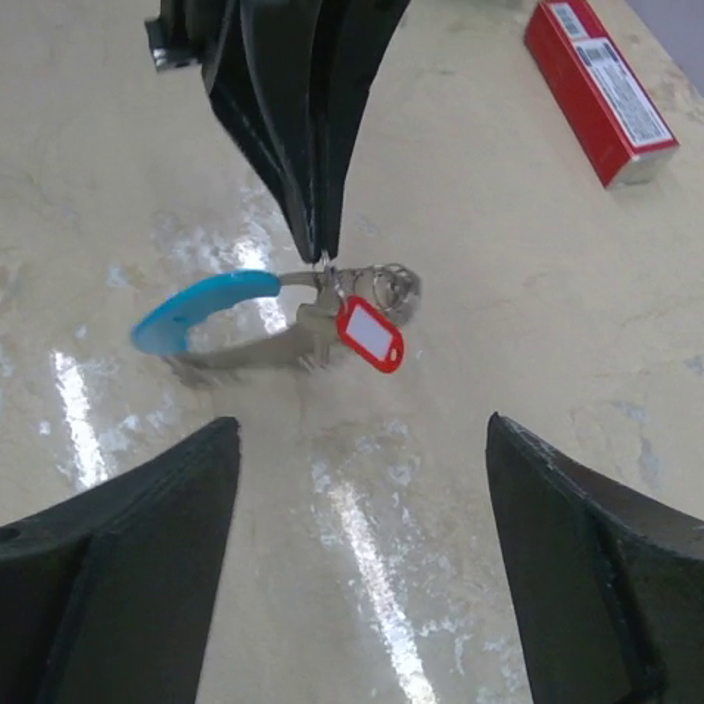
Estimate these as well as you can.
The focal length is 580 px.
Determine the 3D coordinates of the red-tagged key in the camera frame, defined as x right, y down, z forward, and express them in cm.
(-0.2, -1.4, 24.8)
